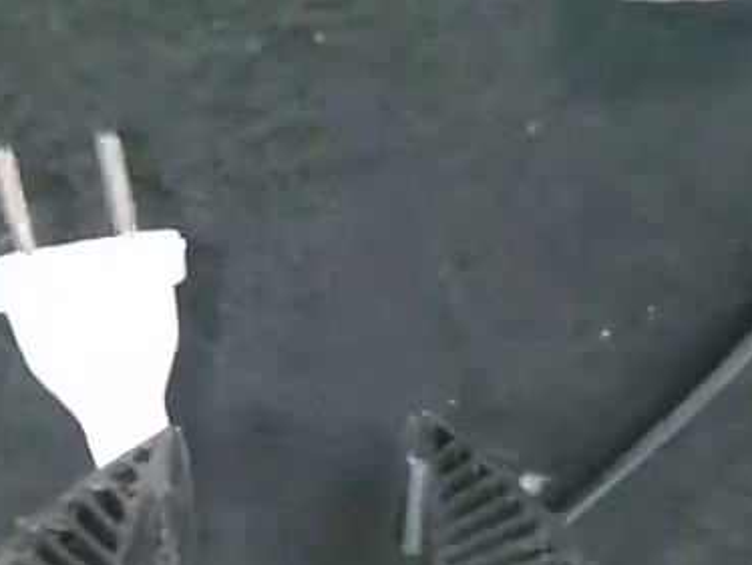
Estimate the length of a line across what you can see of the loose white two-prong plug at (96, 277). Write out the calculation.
Physical size ≈ 2.6 cm
Edges: (12, 332), (171, 229)
Size in pixels = √((171 − 12)² + (332 − 229)²) = 189 px
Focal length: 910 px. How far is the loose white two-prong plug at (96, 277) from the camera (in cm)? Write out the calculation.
Depth = focal length × physical size ÷ size in pixels = 910 × 2.6 ÷ 189 = 12.5 cm
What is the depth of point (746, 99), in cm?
12.0
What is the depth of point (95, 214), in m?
0.119
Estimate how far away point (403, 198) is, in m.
0.122
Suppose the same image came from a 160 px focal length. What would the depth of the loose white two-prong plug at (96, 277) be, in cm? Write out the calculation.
Depth = focal length × physical size ÷ size in pixels = 160 × 2.6 ÷ 189 = 2.2 cm
